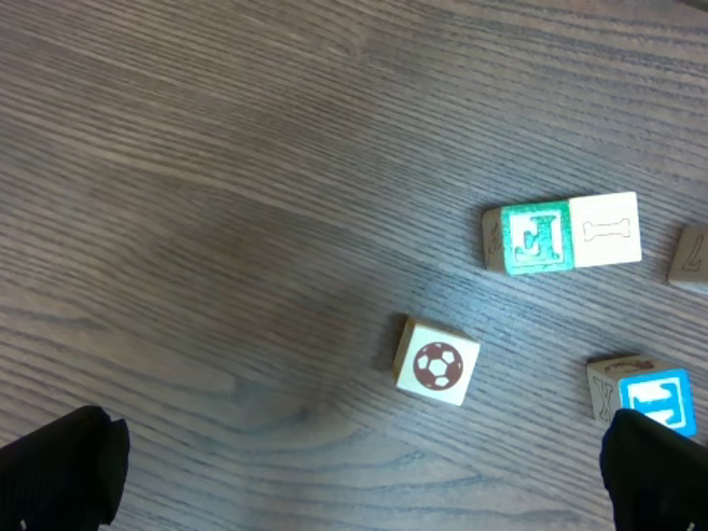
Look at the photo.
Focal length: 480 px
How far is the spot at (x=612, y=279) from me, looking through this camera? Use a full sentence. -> In this image, the depth of the spot at (x=612, y=279) is roughly 0.242 m.
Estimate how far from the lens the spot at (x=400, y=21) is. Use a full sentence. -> The spot at (x=400, y=21) is at a depth of 0.239 m.
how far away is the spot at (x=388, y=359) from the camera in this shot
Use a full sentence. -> The spot at (x=388, y=359) lies at roughly 0.242 m from the camera.
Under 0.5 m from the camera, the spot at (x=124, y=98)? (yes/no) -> Yes.
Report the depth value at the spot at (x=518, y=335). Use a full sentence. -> The spot at (x=518, y=335) lies at roughly 0.242 m from the camera.
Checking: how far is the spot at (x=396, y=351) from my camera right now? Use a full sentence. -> From the viewpoint of this photo, the spot at (x=396, y=351) is 0.242 m away.
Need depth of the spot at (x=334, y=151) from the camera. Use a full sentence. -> The spot at (x=334, y=151) is at a depth of 0.240 m.
